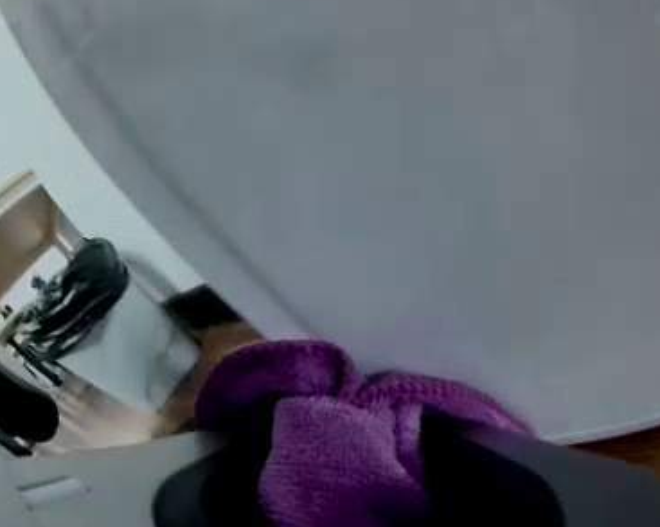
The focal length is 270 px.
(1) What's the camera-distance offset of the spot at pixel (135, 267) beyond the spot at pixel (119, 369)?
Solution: 0.157 m
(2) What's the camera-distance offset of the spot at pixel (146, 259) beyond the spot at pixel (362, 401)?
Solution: 0.463 m
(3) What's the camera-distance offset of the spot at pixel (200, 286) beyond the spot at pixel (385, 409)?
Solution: 0.439 m
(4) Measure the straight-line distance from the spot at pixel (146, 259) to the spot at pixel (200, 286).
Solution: 0.153 m
